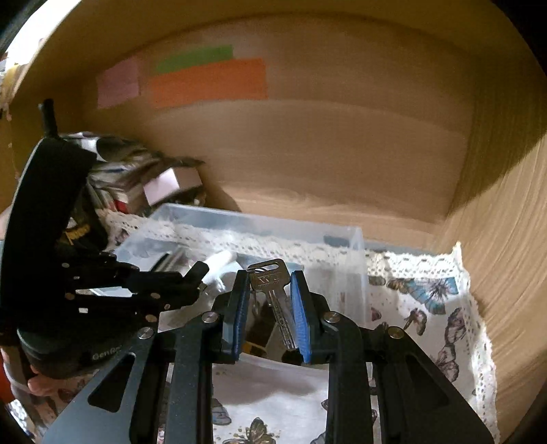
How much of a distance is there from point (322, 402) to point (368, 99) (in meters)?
0.342

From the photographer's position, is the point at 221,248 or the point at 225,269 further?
the point at 221,248

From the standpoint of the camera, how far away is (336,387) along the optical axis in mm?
45

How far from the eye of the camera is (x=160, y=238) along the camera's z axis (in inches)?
11.47

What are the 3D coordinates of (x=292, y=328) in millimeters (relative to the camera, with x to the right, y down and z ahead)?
(14, 56, 108)

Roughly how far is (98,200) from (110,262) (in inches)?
8.78

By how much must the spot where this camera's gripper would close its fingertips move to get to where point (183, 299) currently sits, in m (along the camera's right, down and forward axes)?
(-0.068, 0.021, 0.022)

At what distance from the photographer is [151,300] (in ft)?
0.391

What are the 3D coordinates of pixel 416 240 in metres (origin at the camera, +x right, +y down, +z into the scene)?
(0.264, 0.024, 0.309)

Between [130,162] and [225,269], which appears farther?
[130,162]

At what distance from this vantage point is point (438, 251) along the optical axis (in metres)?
0.266

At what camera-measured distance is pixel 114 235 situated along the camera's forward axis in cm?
30.2

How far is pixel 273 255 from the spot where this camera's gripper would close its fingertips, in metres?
0.156

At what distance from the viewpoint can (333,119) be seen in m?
0.247

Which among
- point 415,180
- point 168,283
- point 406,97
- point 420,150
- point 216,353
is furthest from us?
point 415,180

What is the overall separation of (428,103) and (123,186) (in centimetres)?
45.6

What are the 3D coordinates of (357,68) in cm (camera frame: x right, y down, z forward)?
(11.4, -20.2, 19.5)

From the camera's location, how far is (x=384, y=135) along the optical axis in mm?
237

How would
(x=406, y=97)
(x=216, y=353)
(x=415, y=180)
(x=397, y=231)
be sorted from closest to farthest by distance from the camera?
(x=216, y=353), (x=406, y=97), (x=415, y=180), (x=397, y=231)

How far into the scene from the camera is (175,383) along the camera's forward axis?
4.4cm

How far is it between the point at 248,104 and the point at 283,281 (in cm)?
24.8

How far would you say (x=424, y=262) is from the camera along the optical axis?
23.9cm

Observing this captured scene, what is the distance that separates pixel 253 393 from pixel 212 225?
210 millimetres

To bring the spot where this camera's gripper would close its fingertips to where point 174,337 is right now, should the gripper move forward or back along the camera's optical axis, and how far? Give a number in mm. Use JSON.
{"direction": "back", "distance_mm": 60}

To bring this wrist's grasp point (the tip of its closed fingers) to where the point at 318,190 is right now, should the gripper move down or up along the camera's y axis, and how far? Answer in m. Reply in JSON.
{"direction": "up", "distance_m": 0.092}

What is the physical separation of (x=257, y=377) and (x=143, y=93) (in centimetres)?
44.4

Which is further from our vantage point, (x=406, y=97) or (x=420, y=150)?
(x=420, y=150)
